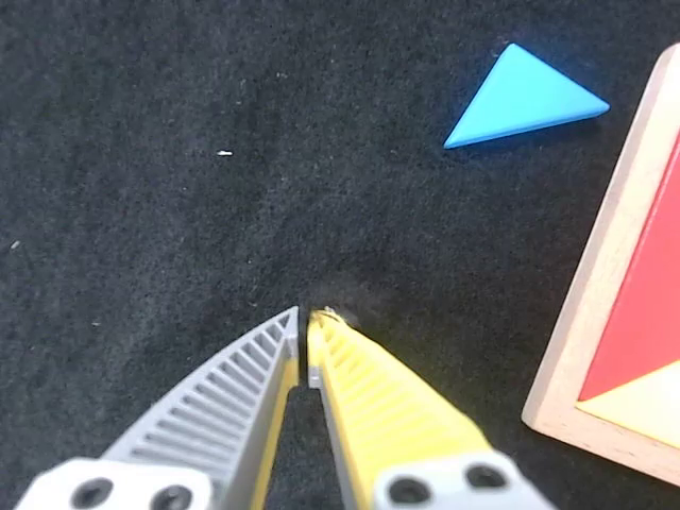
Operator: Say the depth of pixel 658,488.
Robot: 14.3 centimetres
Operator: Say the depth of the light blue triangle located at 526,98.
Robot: 13.9 centimetres
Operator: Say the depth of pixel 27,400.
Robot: 14.5 centimetres
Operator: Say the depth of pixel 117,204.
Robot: 14.6 centimetres
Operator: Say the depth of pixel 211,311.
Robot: 14.5 centimetres
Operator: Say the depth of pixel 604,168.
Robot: 14.6 centimetres
